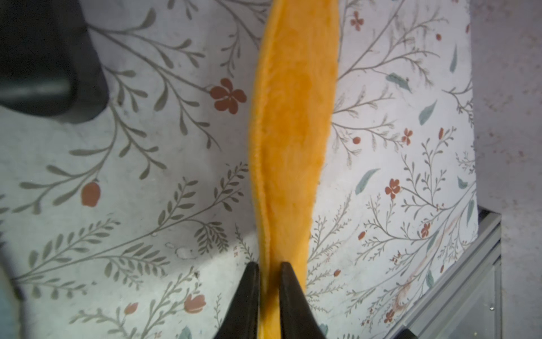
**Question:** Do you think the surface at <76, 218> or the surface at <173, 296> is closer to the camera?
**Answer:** surface at <76, 218>

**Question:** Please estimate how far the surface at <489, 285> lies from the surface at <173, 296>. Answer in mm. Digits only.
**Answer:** 412

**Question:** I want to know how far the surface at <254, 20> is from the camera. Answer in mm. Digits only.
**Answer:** 110

